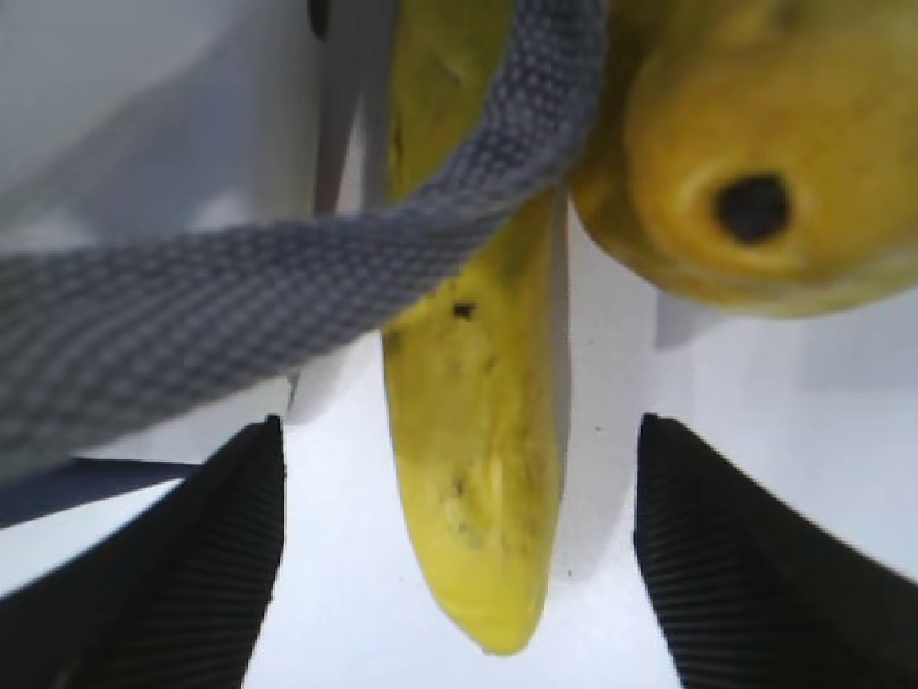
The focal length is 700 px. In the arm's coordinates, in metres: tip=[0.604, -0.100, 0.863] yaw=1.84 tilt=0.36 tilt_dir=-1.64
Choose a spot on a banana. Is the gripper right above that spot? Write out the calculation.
Banana: pixel (481, 460)
Spot straight below the gripper: (455, 466)
Offset right in the image ≈ 0.005 m
Offset up in the image ≈ 0.002 m
Image right, in the arm's axes = (cos(yaw), sin(yaw)) = (cos(1.84), sin(1.84)) = (-0.266, 0.964)
Image up, in the arm's axes = (-sin(yaw), cos(yaw)) = (-0.964, -0.266)
Move = offset right * image right + offset up * image up = 0.005 * (-0.266, 0.964) + 0.002 * (-0.964, -0.266) = (-0.003, 0.004) m
New position = tip + move = (0.604, -0.100) + (-0.003, 0.004) = (0.601, -0.096) m
Distance to move = sqrt((-0.003)^2 + 0.004^2) = 0.005 m
Lined up (within 0.02 m)? 0.005 < 0.02, so yes
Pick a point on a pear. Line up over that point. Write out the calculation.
Pear: pixel (760, 172)
Spot straight below the gripper: (455, 466)
Offset right in the image ≈ 0.040 m
Offset up in the image ≈ 0.053 m
Image right, in the arm's axes = (cos(yaw), sin(yaw)) = (cos(1.84), sin(1.84)) = (-0.266, 0.964)
Image up, in the arm's axes = (-sin(yaw), cos(yaw)) = (-0.964, -0.266)
Move = offset right * image right + offset up * image up = 0.040 * (-0.266, 0.964) + 0.053 * (-0.964, -0.266) = (-0.062, 0.024) m
New position = tip + move = (0.604, -0.100) + (-0.062, 0.024) = (0.542, -0.076) m
Distance to move = sqrt((-0.062)^2 + 0.024^2) = 0.066 m
Lined up before moving (within 0.02 m)? 0.066 >= 0.02, so no
